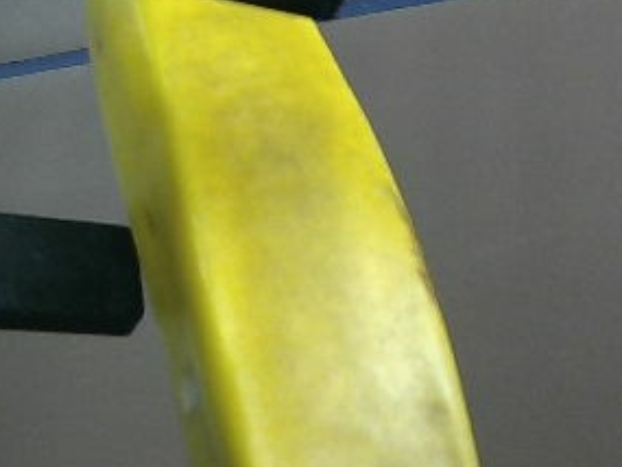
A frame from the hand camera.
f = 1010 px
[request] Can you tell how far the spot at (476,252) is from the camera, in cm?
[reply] 40.8 centimeters
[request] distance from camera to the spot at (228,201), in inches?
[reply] 5.6 inches
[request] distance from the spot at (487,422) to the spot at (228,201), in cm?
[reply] 26.8 centimeters
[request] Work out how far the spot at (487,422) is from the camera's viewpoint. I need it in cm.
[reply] 38.8 centimeters
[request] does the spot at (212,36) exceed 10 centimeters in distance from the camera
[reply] Yes
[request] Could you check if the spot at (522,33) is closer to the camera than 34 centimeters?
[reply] No
